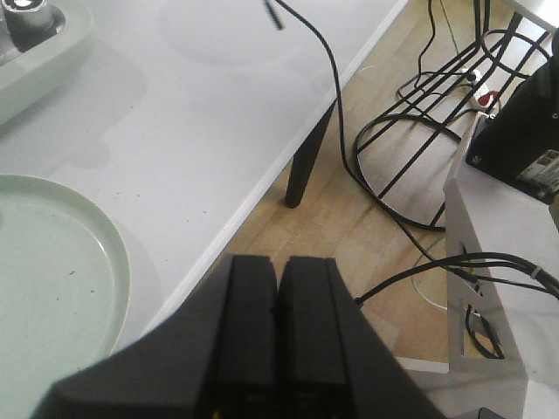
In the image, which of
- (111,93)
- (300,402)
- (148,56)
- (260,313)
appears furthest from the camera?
(148,56)

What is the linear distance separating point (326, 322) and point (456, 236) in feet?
1.261

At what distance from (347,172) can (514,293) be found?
1043mm

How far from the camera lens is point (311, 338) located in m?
0.077

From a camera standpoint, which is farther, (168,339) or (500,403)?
(500,403)

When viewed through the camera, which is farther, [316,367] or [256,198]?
[256,198]

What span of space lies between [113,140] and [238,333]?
331 millimetres

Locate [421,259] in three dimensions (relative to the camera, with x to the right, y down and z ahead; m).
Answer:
(0.421, 0.208, 1.283)

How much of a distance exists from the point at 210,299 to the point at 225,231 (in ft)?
0.855

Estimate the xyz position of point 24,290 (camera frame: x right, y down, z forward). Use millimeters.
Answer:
(-171, 67, 288)

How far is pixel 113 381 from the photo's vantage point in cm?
6.2

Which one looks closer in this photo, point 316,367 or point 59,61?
point 316,367

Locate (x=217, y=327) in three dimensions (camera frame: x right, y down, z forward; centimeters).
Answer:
(-1.2, 2.5, 7.8)

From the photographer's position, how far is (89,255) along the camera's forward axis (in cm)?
30.9

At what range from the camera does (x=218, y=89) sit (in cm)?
43.1

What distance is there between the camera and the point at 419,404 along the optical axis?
0.210 feet

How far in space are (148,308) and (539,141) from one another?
35.2 cm

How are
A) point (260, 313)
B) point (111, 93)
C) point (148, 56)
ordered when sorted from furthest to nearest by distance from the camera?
1. point (148, 56)
2. point (111, 93)
3. point (260, 313)

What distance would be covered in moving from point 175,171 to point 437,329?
3.396 ft

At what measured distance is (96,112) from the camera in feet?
1.268

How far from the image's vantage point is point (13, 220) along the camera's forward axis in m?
0.312

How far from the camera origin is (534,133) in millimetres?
376

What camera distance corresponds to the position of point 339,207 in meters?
1.327
